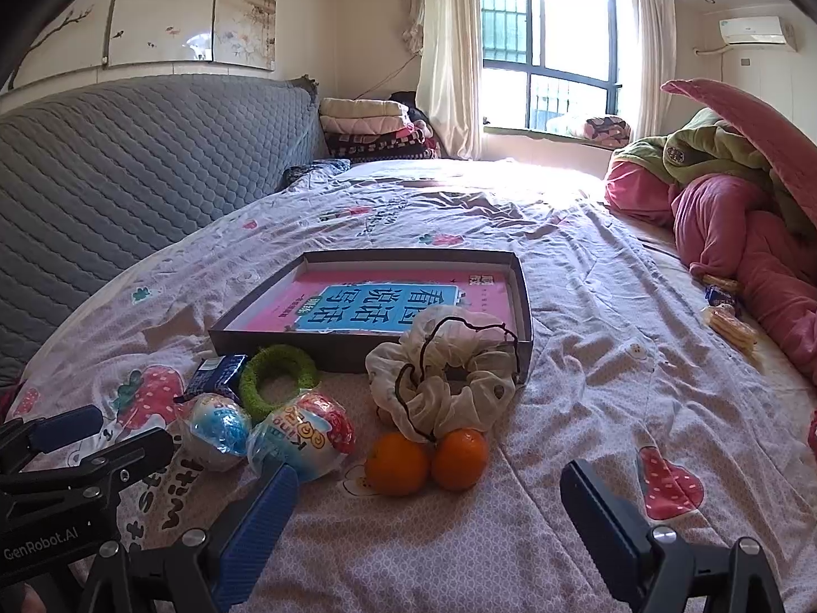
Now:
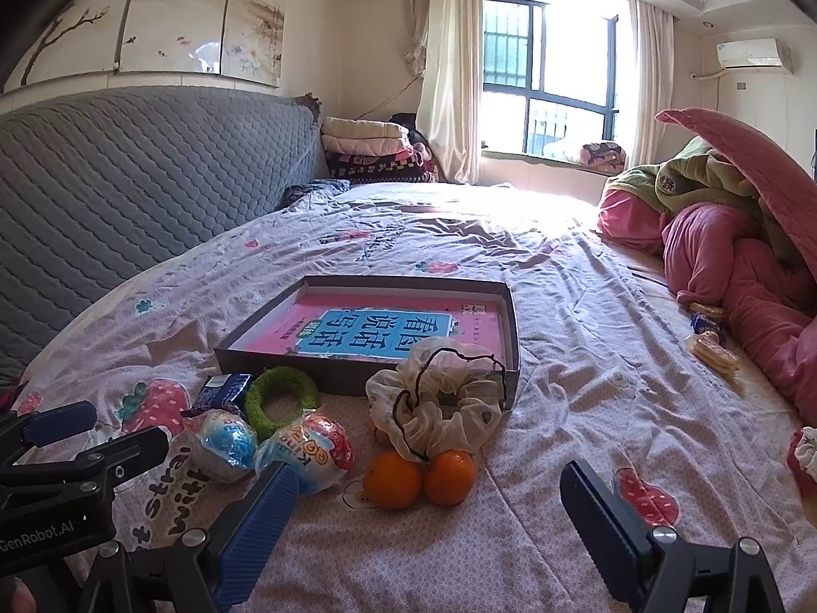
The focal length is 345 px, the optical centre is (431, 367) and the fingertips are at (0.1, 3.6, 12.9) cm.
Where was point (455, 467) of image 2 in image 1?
[465, 447]
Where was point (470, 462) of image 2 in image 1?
[482, 442]
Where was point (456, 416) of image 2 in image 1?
[466, 391]
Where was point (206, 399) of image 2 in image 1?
[199, 383]
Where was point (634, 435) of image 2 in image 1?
[655, 410]
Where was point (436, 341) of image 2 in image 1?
[442, 310]
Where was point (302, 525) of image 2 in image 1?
[298, 516]
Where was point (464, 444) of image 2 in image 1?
[475, 422]
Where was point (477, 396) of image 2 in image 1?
[487, 368]
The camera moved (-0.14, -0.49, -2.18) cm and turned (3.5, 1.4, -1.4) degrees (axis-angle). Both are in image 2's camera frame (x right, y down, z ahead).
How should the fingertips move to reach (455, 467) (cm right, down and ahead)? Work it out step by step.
Match in image 1: (465, 447)
Lens distortion: small
With the camera's turn undone = (465, 447) rotated by (-3.5, -1.4, 1.4) degrees = (455, 470)
Disparity in y = 470 - 467 = 3 px, too small to triangulate
Depth by eye ≈ 21.0 cm
Right of the camera ≈ 1.5 cm
Down from the camera ≈ 6.3 cm
Offset = (right, down, depth) - fingertips = (1.5, 6.3, 21.0) - (0.1, 3.6, 12.9) = (1.4, 2.7, 8.1) cm
Would the fingertips close on that exact spot? no
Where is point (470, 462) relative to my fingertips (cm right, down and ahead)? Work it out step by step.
Match in image 1: (482, 442)
Lens distortion: small
With the camera's turn undone = (482, 442) rotated by (-3.5, -1.4, 1.4) degrees = (472, 465)
Disparity in y = 465 - 462 = 3 px, too small to triangulate
Depth by eye ≈ 21.7 cm
Right of the camera ≈ 2.5 cm
Down from the camera ≈ 6.2 cm
Offset = (right, down, depth) - fingertips = (2.5, 6.2, 21.7) - (0.1, 3.6, 12.9) = (2.4, 2.6, 8.8) cm
Would the fingertips close on that exact spot? no
